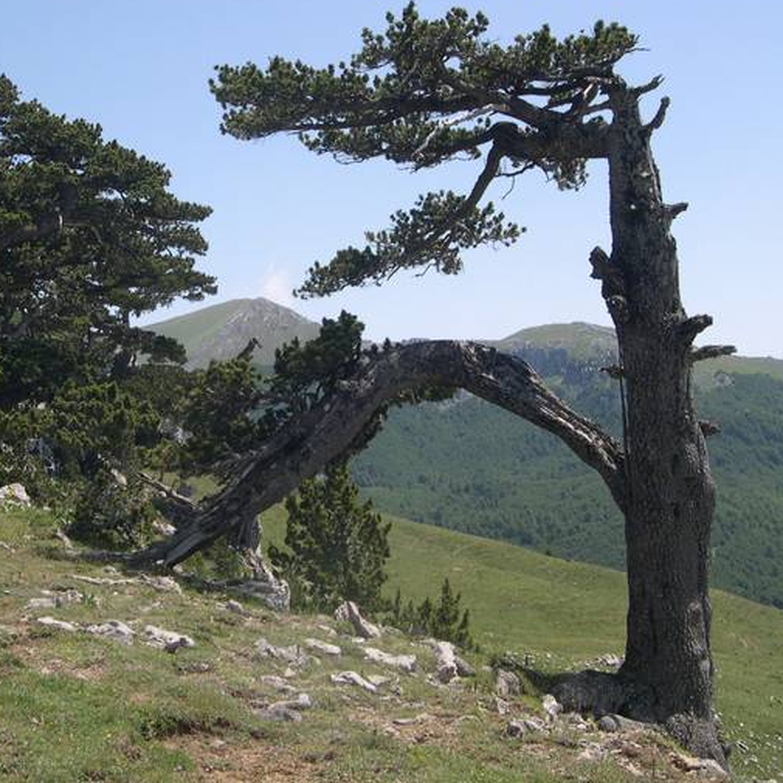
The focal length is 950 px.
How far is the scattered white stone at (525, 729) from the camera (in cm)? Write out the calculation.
Edges: (504, 728), (546, 728)
Real size: about 41.9 cm
Size in the image = 546 - 504 = 42 px
Depth = focal length * real size / size in the image = 950 * 41.9 / 42 = 947.7 cm
